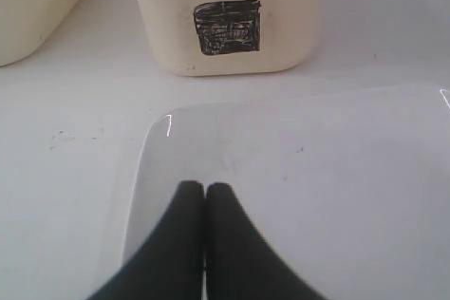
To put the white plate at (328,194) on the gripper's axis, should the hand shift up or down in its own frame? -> down
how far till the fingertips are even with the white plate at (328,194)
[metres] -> 0.173 metres
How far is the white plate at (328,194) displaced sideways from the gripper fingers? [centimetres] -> 8.8 centimetres right
